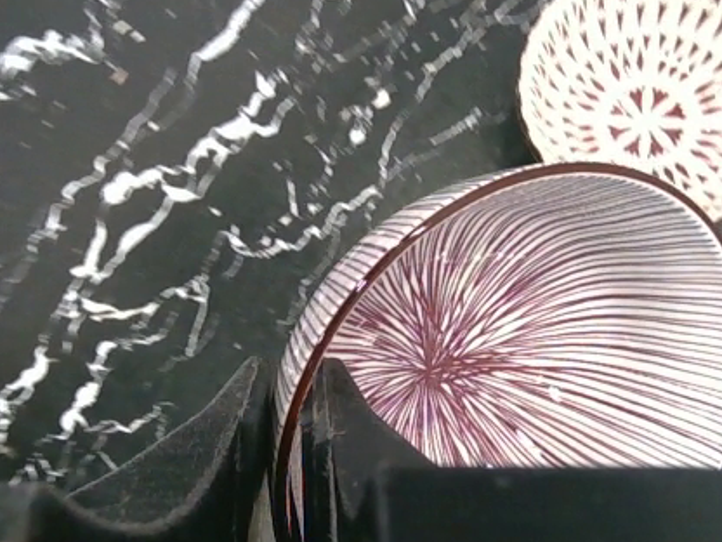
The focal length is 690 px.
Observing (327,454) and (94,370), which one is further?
(94,370)

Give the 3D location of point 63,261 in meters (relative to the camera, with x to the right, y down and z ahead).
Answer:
(-0.160, -0.005, 0.360)

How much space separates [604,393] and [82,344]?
10.74 inches

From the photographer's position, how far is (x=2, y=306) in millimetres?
362

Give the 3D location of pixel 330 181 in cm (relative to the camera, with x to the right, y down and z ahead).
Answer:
(-1.5, -4.4, 34.1)

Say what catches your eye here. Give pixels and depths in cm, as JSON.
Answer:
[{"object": "purplish-brown striped bowl", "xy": [554, 330], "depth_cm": 17.6}]

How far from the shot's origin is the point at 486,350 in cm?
17.9

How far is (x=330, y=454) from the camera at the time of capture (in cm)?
8.9

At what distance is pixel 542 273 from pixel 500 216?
2.2 centimetres

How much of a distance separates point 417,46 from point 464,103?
3.9cm

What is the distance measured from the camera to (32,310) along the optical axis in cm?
35.9

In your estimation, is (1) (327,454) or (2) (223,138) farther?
(2) (223,138)

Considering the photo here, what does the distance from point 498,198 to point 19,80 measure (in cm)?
33.2

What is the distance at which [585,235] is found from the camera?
0.162 metres

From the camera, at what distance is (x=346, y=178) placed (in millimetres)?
340

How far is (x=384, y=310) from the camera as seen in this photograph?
0.168 metres

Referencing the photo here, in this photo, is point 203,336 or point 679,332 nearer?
point 679,332

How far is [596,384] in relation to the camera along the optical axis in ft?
0.579
